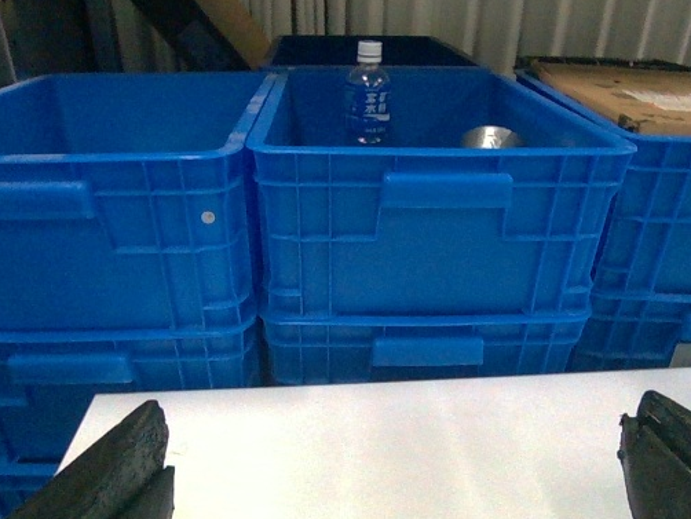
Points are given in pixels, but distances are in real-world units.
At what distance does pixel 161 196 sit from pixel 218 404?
0.605 feet

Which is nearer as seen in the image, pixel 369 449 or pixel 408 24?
pixel 369 449

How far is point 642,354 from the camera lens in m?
0.58

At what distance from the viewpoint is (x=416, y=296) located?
502 mm

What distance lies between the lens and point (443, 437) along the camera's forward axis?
44.4 cm

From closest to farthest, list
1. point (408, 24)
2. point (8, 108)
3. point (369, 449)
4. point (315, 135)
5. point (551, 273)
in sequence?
point (369, 449) < point (551, 273) < point (8, 108) < point (315, 135) < point (408, 24)

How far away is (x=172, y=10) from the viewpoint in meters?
1.16

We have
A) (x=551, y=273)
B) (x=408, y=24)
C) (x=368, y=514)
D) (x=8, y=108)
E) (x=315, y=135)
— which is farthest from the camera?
(x=408, y=24)

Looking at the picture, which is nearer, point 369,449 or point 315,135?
point 369,449

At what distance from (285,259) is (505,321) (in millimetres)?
208

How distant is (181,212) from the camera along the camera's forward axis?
1.409 ft

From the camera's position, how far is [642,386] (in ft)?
1.66

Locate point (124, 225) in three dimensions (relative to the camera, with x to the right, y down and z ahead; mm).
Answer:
(-170, -26, 432)

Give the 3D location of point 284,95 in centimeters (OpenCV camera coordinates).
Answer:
(-7.4, -19.5, 68.0)

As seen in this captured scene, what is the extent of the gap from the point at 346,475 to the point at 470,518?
0.312ft

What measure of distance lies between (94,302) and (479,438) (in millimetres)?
338

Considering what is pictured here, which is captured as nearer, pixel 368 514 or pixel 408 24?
pixel 368 514

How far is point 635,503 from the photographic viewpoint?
99mm

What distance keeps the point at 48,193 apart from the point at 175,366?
0.18m

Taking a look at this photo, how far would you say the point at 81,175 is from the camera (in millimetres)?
409

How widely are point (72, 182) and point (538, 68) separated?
0.67 meters

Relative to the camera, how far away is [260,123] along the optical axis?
509mm

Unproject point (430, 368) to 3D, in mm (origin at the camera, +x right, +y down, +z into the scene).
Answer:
(80, 105, 528)
